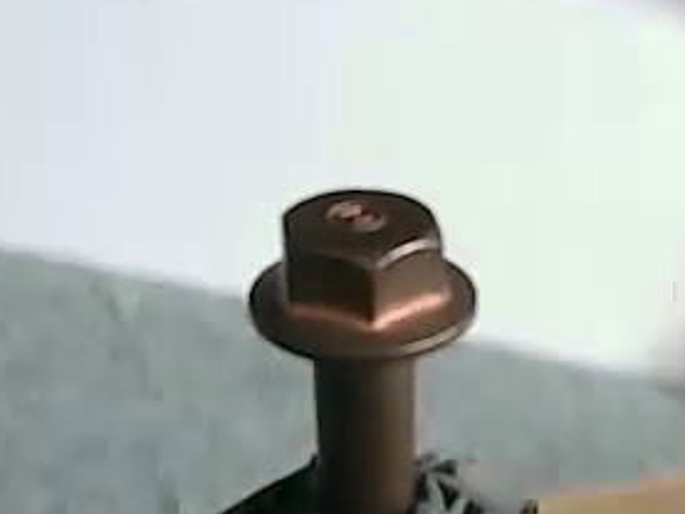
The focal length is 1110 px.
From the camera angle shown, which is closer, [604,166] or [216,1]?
[216,1]

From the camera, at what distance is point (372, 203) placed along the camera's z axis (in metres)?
0.115

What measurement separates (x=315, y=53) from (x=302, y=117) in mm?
30

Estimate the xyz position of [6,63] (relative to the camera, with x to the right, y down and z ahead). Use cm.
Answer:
(-13.5, -7.8, 46.3)

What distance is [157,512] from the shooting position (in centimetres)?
38.6

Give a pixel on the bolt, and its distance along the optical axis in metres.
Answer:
(362, 290), 0.107 metres

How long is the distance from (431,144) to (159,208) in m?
0.132

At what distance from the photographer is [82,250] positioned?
51.3 centimetres

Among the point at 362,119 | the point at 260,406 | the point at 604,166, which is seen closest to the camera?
the point at 260,406

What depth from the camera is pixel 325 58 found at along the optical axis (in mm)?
499

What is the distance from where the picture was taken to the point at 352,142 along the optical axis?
1.717 ft

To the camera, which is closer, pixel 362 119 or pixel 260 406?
pixel 260 406

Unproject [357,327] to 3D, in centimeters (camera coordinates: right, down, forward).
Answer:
(0.1, 0.7, 10.9)

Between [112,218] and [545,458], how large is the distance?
0.231 meters

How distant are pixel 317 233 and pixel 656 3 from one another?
0.462 meters

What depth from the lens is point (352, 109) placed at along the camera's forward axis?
515mm

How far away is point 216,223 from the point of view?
52.5 cm

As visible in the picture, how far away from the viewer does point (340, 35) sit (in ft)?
1.624
